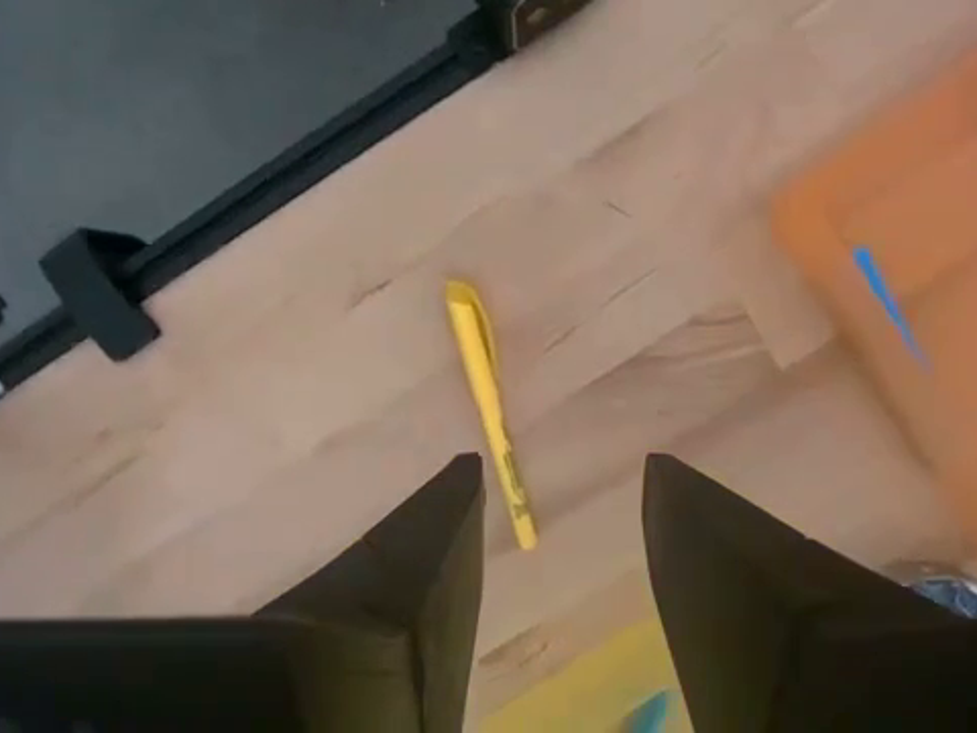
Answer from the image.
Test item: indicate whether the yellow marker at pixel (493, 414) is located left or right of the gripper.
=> left
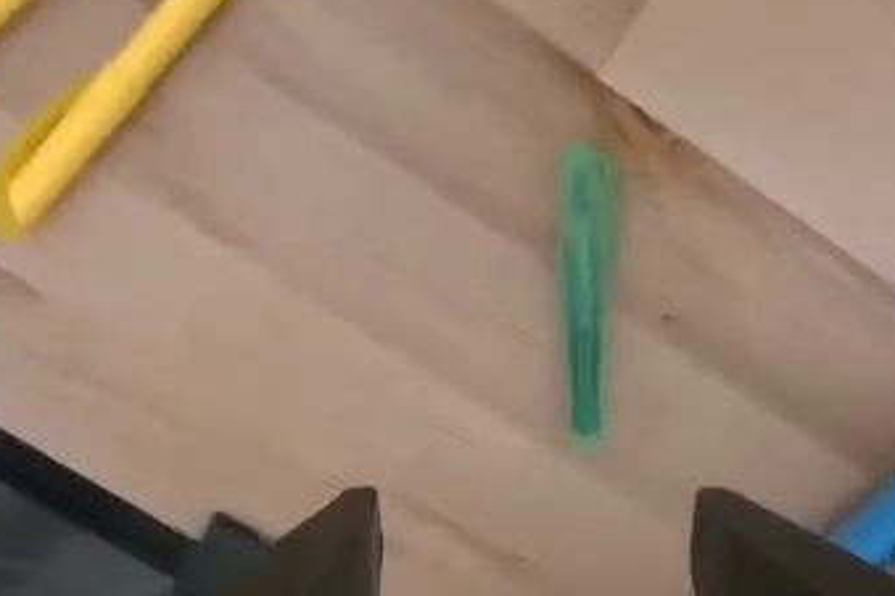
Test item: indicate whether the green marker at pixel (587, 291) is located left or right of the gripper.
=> right
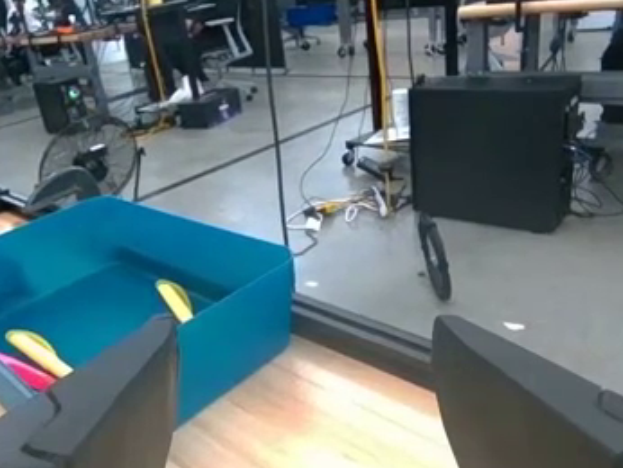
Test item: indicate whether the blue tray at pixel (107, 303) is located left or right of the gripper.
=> left
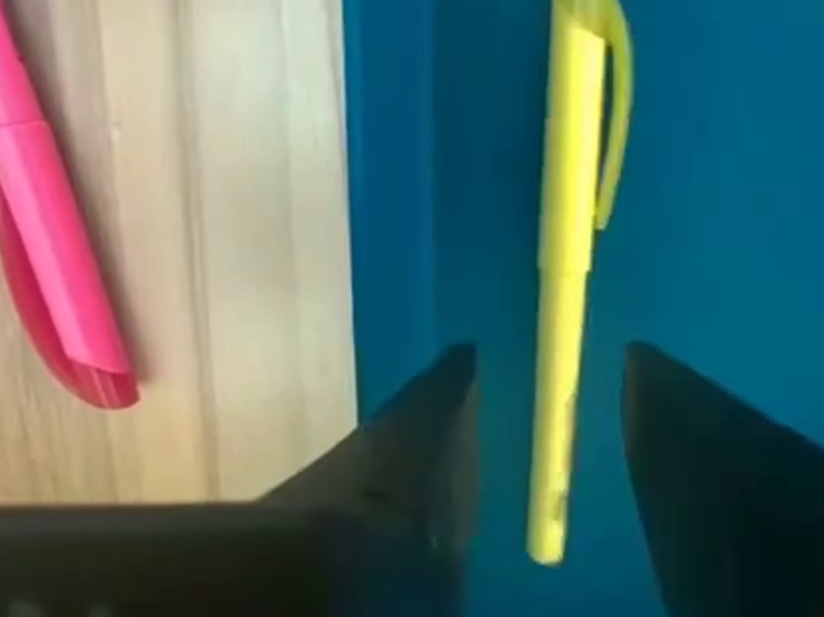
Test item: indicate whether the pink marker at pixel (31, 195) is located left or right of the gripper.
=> left
